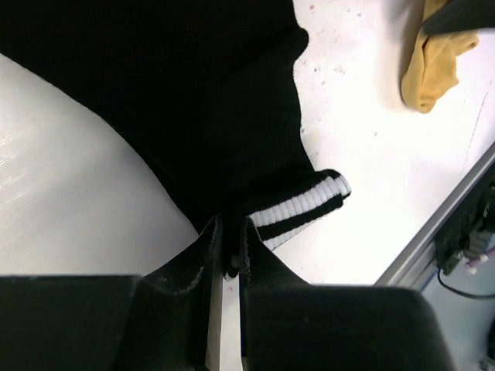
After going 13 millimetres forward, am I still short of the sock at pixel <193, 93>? yes
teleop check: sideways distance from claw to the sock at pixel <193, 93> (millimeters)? Estimate: 17 millimetres left.
